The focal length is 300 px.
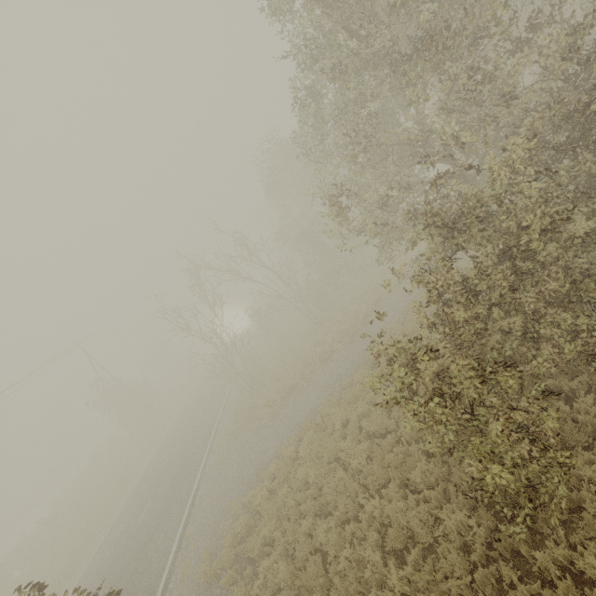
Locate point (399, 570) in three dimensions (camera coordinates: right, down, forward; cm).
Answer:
(205, 554, 606)

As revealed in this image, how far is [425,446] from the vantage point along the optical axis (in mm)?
4477

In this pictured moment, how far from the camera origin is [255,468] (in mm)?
12930

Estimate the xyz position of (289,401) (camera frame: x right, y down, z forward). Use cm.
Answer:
(-49, 571, 1639)

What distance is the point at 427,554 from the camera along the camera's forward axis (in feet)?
20.5

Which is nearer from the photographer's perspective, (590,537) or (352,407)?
(590,537)

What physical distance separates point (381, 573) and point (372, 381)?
493 centimetres

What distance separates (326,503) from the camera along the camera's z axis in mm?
8688

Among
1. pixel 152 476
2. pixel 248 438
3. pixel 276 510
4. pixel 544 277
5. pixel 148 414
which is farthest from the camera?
pixel 148 414

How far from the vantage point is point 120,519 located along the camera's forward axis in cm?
1717

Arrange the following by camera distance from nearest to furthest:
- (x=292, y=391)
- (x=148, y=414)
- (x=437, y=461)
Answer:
(x=437, y=461) → (x=292, y=391) → (x=148, y=414)

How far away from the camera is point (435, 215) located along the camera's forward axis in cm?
690

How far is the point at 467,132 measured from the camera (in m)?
7.11

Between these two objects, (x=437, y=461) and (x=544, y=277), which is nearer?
(x=544, y=277)

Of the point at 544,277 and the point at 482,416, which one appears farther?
the point at 544,277

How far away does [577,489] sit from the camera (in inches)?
218

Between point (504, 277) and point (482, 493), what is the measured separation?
13.1ft

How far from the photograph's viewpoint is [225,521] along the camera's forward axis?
11.2 meters

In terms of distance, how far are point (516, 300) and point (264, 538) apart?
32.8 feet

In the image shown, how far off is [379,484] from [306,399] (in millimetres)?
7109

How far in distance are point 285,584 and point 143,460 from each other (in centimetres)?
2203
